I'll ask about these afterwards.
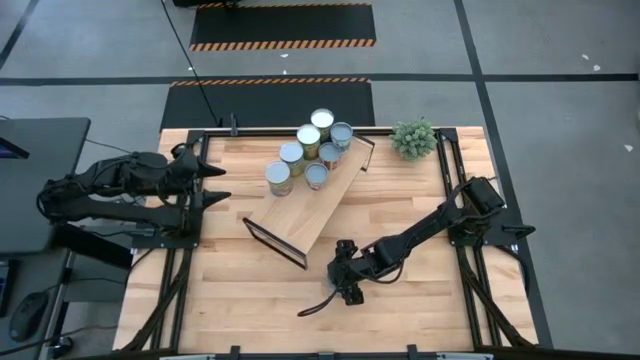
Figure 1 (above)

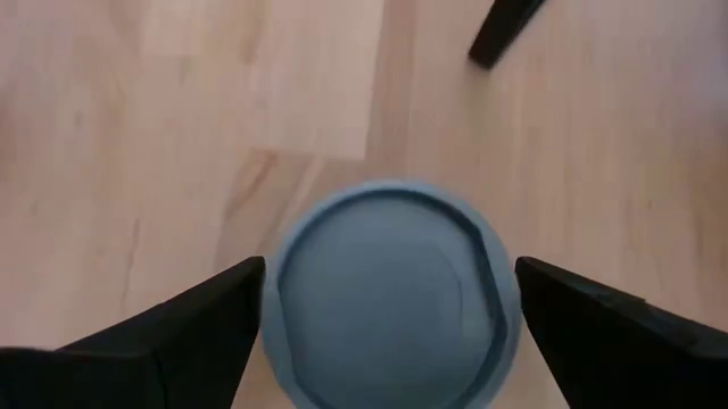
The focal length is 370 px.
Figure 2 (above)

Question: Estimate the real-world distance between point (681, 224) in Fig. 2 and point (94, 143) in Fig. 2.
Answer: Approximately 8.3 inches.

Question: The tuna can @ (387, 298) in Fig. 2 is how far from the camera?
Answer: Approximately 3.7 inches.

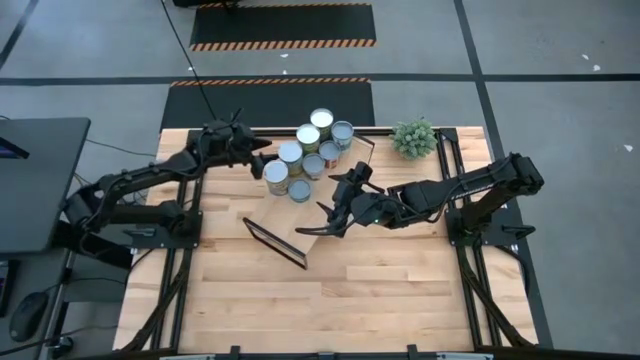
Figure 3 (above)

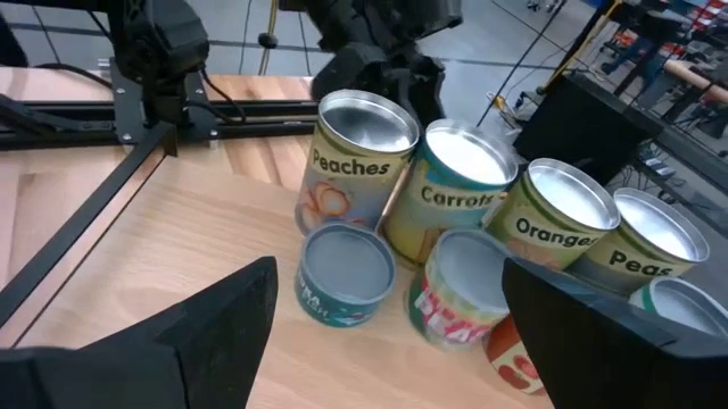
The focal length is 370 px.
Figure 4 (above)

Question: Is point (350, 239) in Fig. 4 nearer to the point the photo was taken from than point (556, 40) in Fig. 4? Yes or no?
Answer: Yes.

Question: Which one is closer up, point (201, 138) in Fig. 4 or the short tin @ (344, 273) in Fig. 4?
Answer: The short tin @ (344, 273) in Fig. 4.

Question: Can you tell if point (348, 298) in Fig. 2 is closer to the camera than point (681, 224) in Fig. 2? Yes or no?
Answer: Yes.

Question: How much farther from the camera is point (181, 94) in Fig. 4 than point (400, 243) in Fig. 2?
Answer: 14.9 inches.

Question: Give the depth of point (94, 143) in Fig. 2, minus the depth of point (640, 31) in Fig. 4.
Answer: -78.7 inches.

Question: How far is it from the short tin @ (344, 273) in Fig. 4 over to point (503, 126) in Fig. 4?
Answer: Approximately 104.5 inches.

